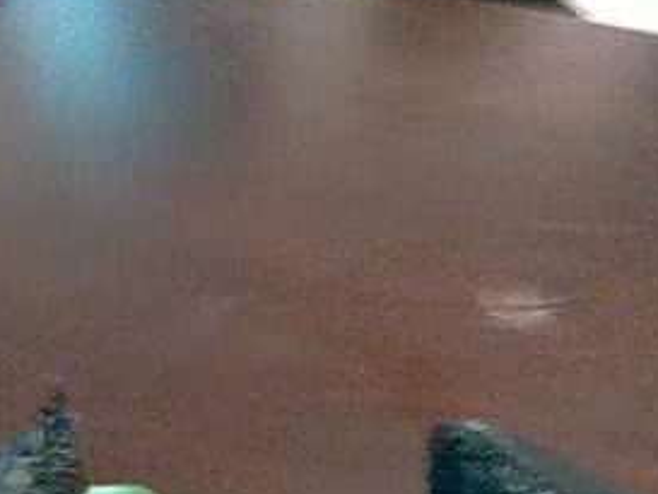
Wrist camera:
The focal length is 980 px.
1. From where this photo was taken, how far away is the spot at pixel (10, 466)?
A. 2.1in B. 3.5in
B
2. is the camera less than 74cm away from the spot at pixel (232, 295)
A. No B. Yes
B
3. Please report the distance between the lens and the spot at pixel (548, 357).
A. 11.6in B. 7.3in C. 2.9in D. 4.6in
A
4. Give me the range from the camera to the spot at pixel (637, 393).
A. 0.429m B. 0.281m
B
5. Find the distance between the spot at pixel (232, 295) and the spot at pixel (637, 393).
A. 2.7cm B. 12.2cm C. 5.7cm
B
